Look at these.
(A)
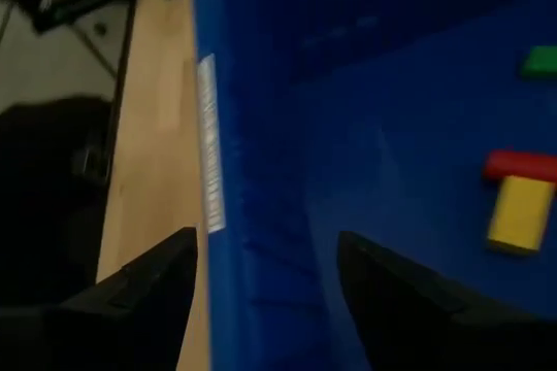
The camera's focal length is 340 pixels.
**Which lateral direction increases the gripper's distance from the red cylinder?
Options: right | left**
left

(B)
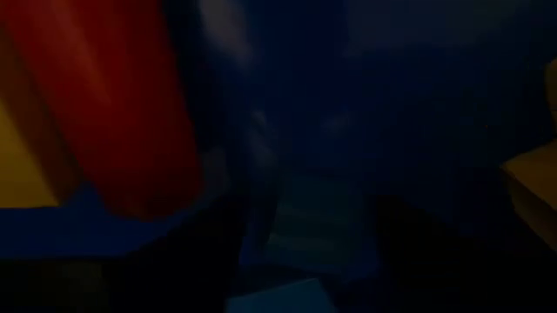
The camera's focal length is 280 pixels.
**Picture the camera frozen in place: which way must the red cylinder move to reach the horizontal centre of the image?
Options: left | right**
right

